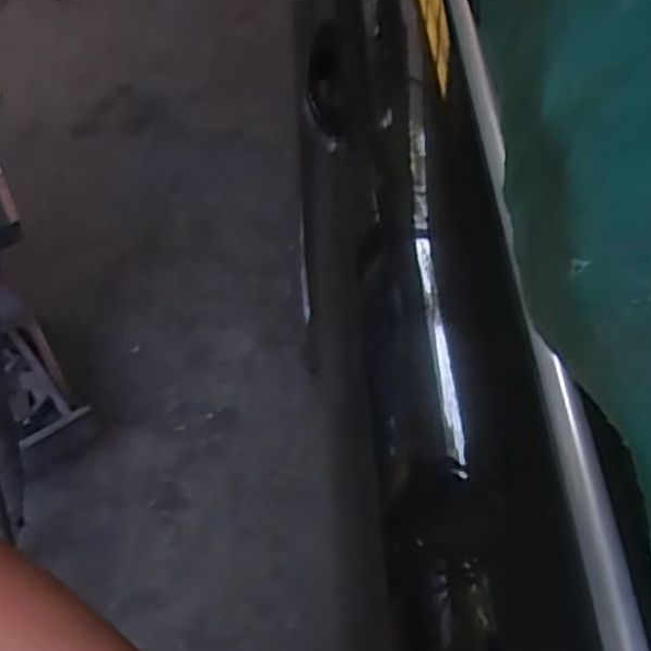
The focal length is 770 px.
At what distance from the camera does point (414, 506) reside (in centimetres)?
171.4

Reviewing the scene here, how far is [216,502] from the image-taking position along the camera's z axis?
149.8 centimetres

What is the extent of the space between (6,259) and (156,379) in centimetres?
46.4

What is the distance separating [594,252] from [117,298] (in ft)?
5.17

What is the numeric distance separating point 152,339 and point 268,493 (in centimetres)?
46.1

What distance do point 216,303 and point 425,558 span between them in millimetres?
742

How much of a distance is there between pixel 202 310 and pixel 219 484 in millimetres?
458

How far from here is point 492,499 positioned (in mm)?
1672

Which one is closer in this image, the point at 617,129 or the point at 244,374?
the point at 617,129

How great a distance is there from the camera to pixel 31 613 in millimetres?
331

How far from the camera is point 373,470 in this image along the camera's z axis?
1.50m

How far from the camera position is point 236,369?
1642 mm

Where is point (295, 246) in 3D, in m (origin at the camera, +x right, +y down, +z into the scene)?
(-0.078, -0.193, 1.891)

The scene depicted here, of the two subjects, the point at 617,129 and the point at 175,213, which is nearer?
the point at 617,129

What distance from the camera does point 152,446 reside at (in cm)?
157.6

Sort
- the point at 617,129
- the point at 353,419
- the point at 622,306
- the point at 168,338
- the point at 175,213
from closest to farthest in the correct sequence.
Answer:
the point at 622,306
the point at 617,129
the point at 353,419
the point at 168,338
the point at 175,213

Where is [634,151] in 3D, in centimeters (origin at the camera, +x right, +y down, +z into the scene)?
(13.4, -7.6, 34.6)

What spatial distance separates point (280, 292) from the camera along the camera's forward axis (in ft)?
5.72

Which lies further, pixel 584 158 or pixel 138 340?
pixel 138 340

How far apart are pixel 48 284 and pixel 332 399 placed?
0.73 m

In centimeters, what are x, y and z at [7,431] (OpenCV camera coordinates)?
(-47.6, 16.0, 111.5)

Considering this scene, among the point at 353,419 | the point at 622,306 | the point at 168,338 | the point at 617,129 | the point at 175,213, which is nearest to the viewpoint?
the point at 622,306

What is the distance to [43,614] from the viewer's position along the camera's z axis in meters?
0.33
